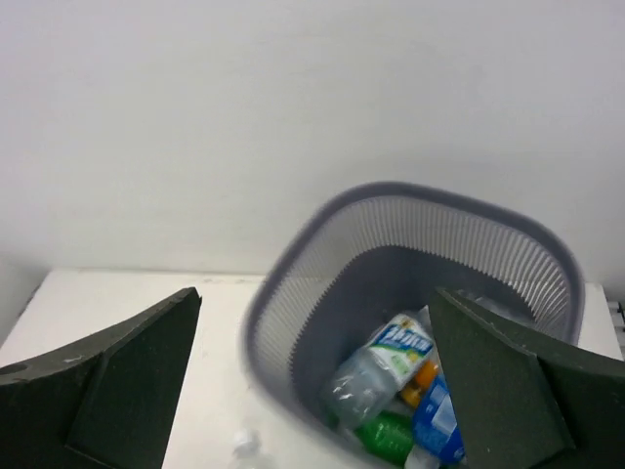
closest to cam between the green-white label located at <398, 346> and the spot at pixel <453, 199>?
The spot at pixel <453, 199>

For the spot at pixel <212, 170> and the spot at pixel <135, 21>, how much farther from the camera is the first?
Roughly 147 mm

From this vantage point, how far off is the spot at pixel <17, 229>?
Roughly 746 mm

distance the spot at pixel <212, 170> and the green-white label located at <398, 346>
Roughly 344 mm

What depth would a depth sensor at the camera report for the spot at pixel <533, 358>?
Roughly 79 mm

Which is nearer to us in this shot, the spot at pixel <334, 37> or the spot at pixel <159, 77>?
The spot at pixel <334, 37>

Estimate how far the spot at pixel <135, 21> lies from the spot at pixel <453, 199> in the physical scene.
Roughly 363 mm

